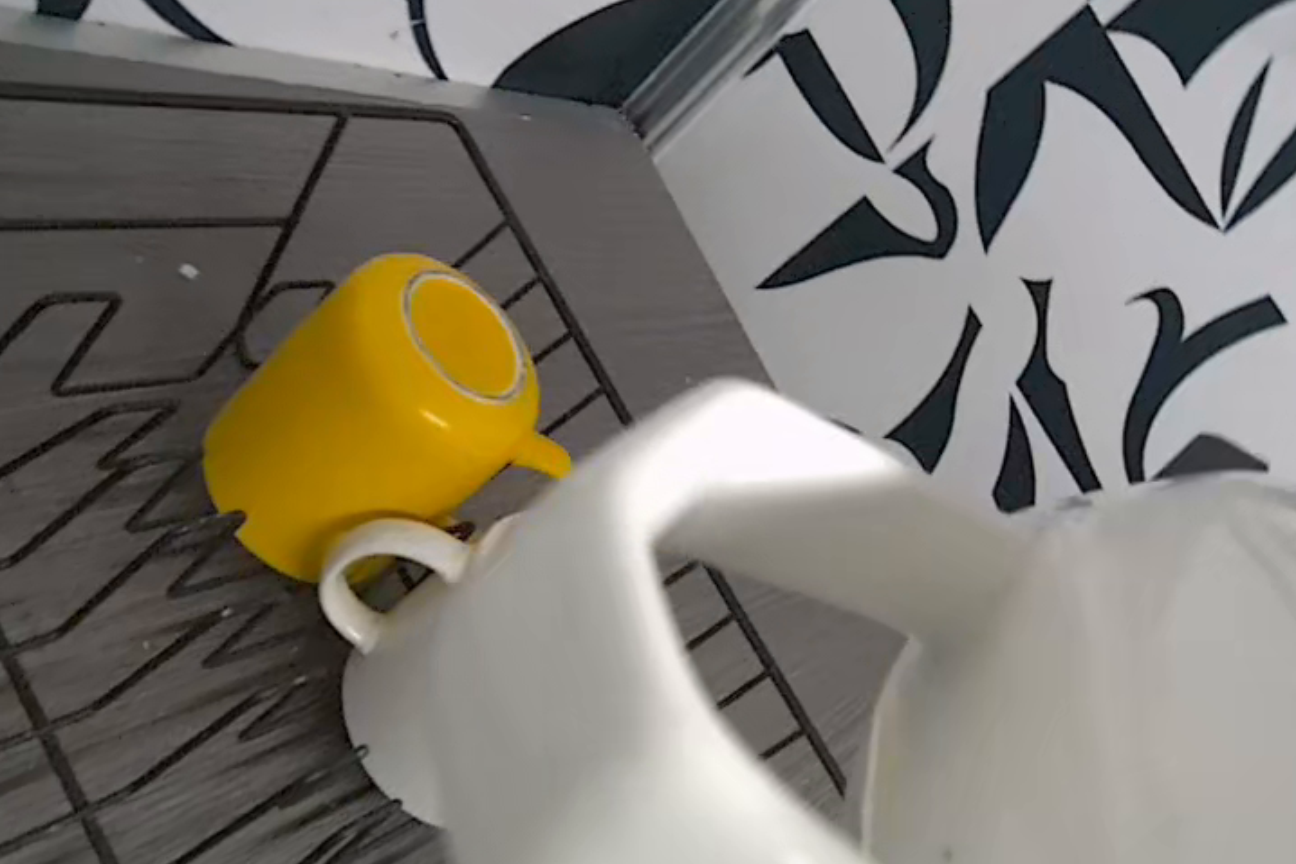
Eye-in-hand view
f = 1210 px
[request] From the image, estimate how long the yellow mug really is.
[reply] 4.7 in
